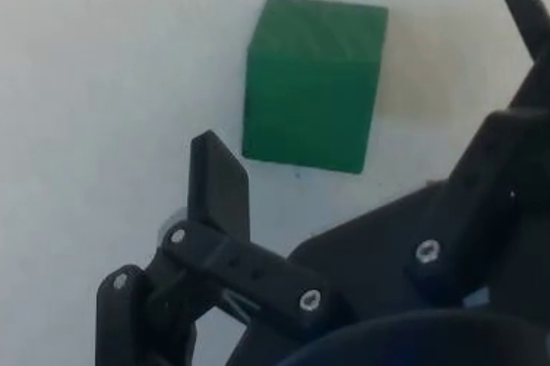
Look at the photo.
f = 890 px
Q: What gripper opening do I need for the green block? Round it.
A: ~0.05 m.
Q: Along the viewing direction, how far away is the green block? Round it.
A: ~0.33 m.
